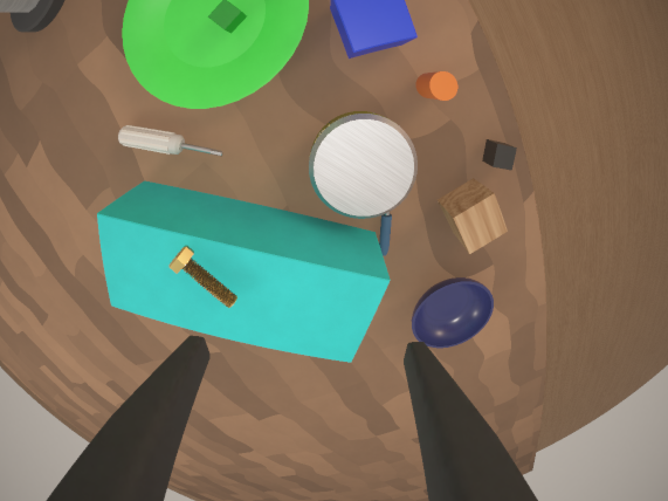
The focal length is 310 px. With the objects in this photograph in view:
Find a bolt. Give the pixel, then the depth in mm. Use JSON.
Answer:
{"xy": [201, 276], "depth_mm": 200}

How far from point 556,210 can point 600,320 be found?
1181 mm

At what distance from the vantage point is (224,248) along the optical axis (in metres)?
0.205

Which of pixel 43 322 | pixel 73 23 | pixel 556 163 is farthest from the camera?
pixel 556 163

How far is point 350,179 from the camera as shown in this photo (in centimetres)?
23.0

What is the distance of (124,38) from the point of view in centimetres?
17.3

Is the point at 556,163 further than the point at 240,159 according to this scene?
Yes

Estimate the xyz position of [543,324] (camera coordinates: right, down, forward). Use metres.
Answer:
(0.308, 0.108, 0.372)

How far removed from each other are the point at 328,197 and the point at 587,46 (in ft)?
4.818

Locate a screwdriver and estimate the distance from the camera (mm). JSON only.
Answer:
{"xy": [158, 141], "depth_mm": 222}

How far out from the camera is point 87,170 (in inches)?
9.62

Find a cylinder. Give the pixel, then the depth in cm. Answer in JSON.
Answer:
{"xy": [436, 86], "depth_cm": 19.3}

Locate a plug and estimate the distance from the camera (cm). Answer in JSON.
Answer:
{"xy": [385, 233], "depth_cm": 28.2}

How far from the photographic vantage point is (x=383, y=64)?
0.217 m

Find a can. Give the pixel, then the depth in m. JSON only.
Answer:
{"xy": [363, 165], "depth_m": 0.225}

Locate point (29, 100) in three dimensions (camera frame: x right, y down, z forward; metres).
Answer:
(-0.339, -0.170, 0.193)

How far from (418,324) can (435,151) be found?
0.619 ft

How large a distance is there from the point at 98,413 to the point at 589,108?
6.544 feet

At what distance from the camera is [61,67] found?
0.608ft

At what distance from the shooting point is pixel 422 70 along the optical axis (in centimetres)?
21.8

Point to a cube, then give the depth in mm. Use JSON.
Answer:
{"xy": [473, 214], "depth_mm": 239}

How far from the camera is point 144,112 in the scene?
22.4 centimetres

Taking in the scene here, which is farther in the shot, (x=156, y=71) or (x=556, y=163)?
(x=556, y=163)
